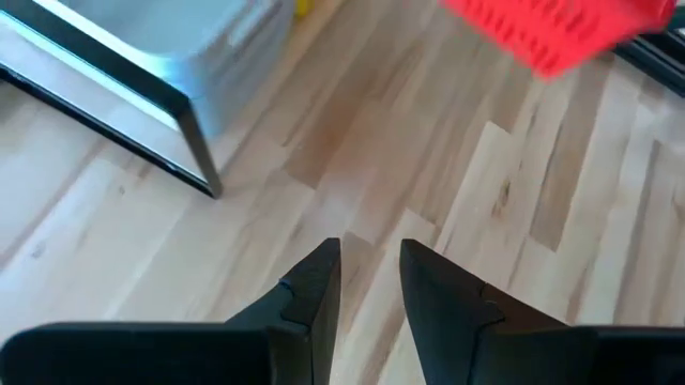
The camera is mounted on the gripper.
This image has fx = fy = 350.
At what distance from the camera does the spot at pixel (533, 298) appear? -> Approximately 36.2cm.
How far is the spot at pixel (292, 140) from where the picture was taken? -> That's 33.8cm.
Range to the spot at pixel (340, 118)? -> The camera is 35.5cm from the spot at pixel (340, 118).
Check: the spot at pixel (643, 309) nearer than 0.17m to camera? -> No
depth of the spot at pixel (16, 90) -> Depth: 29.1cm.
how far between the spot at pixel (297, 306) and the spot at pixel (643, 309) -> approx 49.1cm
